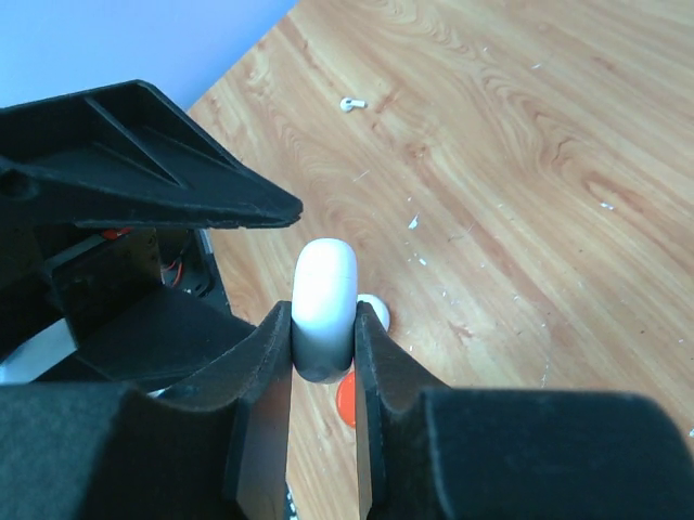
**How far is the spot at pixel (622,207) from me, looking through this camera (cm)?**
about 31.7 cm

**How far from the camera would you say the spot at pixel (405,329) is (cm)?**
about 37.0 cm

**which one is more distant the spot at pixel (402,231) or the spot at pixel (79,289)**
the spot at pixel (402,231)

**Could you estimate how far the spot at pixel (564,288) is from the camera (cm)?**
about 31.7 cm

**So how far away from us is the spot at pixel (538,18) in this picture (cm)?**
about 42.2 cm

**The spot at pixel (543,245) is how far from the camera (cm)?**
about 33.7 cm

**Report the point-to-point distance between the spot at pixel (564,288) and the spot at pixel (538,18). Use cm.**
about 28.6 cm

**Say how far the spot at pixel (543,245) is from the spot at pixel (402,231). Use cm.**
about 12.8 cm

